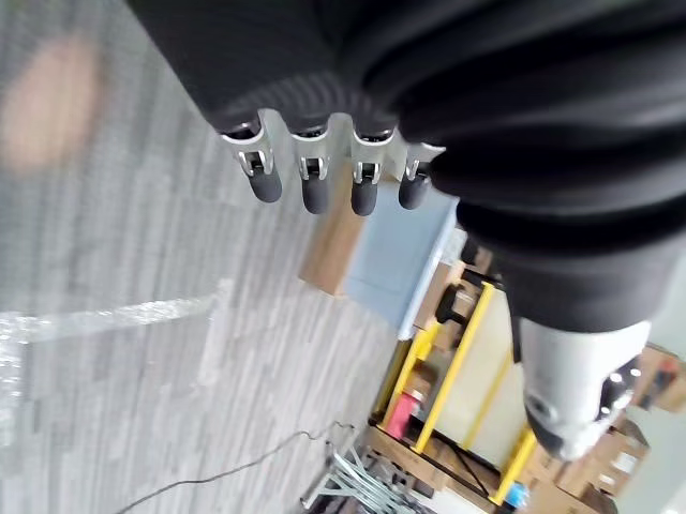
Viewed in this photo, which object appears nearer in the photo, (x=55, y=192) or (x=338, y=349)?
(x=55, y=192)

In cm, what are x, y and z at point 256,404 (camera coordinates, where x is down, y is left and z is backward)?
(55.7, 40.8, -147.7)

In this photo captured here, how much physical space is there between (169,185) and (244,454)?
132.0cm

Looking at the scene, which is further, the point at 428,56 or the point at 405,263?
the point at 405,263

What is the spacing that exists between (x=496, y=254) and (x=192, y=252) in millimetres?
928

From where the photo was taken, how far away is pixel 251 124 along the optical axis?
0.12 m

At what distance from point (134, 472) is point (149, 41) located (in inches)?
44.98

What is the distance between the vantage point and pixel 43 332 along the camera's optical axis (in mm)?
659

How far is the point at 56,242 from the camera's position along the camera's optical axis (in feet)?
2.03

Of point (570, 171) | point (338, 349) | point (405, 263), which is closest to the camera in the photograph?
point (570, 171)

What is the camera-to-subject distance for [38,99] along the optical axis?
51.9 cm

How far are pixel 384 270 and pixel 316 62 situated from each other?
113.4 cm

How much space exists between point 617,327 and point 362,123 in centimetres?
10.3

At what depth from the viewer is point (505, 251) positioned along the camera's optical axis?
70 millimetres

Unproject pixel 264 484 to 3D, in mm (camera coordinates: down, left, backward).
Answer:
(1167, 480, -1898)

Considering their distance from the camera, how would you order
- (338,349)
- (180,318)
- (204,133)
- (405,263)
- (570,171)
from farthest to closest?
(338,349)
(405,263)
(180,318)
(204,133)
(570,171)

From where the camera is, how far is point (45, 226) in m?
0.60

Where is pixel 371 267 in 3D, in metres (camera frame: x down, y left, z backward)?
(-0.040, -0.081, -1.220)

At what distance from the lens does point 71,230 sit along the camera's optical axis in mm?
633

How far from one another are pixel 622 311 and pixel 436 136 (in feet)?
0.16

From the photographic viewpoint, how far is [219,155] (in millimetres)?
838

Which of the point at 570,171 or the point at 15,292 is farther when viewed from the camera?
the point at 15,292

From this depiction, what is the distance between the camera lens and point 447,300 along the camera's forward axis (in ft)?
3.87
